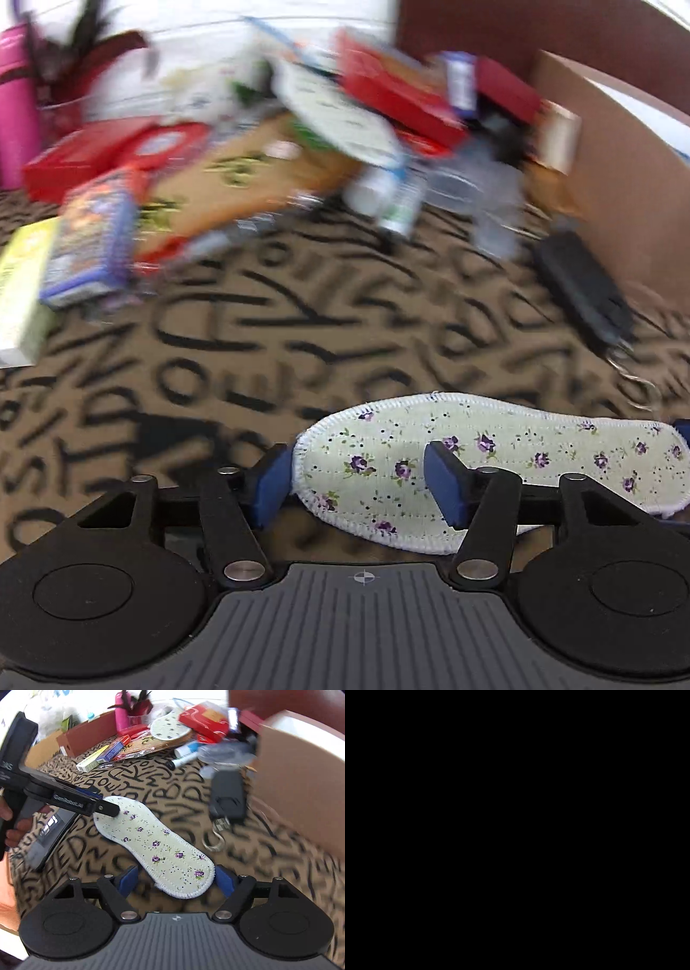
Operator: i need the depth for the box at x=302, y=780
Robot: 12.0 centimetres
Operator: Give an estimate of the distance between the insole at x=155, y=845 and the box at x=302, y=780.
Robot: 16.8 centimetres
Operator: Please estimate how far the point at x=109, y=723 lies from the point at x=209, y=865.
Robot: 66.5 centimetres
Operator: Let me know the depth of the insole at x=155, y=845.
Robot: 16.6 centimetres
Operator: Kindly provide the distance between the point at x=201, y=964 and the point at x=170, y=861.
Robot: 11.6 centimetres
Operator: How far is the point at x=209, y=865 from me, looking through this camera?
Robot: 14.2 centimetres
Operator: what is distance of the point at x=109, y=723 to the camera
Robot: 51.0 centimetres
